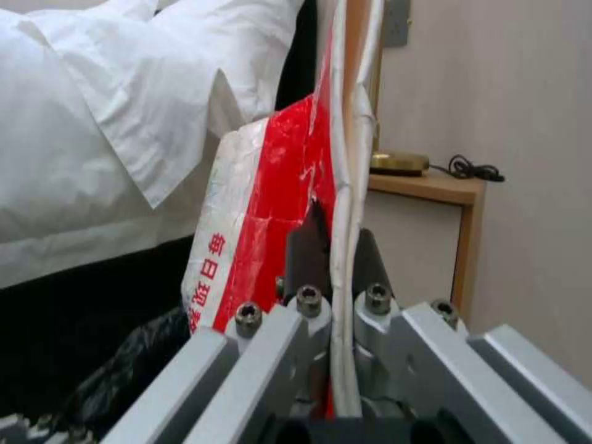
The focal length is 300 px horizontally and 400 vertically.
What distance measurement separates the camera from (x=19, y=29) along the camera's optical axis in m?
0.381

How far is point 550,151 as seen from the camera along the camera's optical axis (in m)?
0.655

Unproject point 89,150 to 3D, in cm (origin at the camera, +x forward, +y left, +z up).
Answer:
(38.8, 27.2, 7.1)

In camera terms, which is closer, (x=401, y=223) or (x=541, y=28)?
(x=401, y=223)

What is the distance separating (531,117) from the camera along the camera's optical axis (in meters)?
0.669

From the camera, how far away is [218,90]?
0.441 metres

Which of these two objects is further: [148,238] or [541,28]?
[541,28]

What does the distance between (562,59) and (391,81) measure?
36.3cm

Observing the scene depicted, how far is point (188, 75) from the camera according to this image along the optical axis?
1.393 ft

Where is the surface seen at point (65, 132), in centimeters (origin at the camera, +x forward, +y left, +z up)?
(36.9, 29.1, 8.5)

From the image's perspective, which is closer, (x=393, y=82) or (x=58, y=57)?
(x=58, y=57)

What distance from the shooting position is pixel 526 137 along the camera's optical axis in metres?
0.675

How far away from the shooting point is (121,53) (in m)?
0.420

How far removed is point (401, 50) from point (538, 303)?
1.897 ft

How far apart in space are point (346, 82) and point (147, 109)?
38.2 cm

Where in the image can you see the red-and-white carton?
(266,197)

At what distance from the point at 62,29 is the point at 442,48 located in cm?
78.8

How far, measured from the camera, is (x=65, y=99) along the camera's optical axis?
375 millimetres
